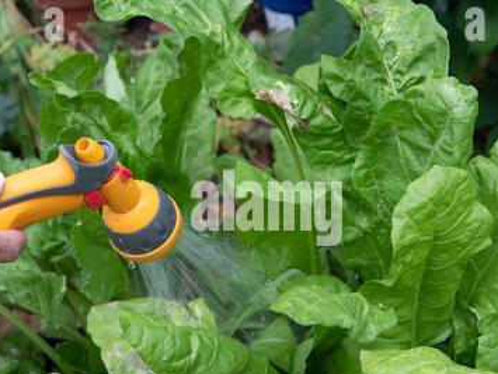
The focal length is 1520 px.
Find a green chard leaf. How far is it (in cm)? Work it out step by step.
Pixel: (404, 162)
Opposite edges: (347, 260), (453, 79)
Span in the image = √((453 − 347)² + (260 − 79)²) = 210 px
Actual span ≈ 18.1 cm
Depth = focal length × actual span ÷ span in the image = 1520 × 18.1 ÷ 210 = 131.0 cm
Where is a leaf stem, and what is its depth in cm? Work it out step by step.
Pixel: (300, 177)
Opposite edges: (281, 111), (319, 272)
Span in the image = √((319 − 281)² + (272 − 111)²) = 165 px
Actual span ≈ 14.6 cm
Depth = focal length × actual span ÷ span in the image = 1520 × 14.6 ÷ 165 = 134.5 cm
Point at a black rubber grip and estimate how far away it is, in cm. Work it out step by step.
Pixel: (150, 231)
Opposite edges: (119, 250), (176, 210)
Span in the image = √((176 − 119)² + (250 − 210)²) = 70 px
Actual span ≈ 5.7 cm
Depth = focal length × actual span ÷ span in the image = 1520 × 5.7 ÷ 70 = 123.8 cm
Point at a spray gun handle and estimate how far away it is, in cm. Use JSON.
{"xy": [51, 187], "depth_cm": 118.7}
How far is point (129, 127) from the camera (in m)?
1.386
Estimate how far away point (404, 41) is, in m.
1.340
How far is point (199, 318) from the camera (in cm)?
131.0
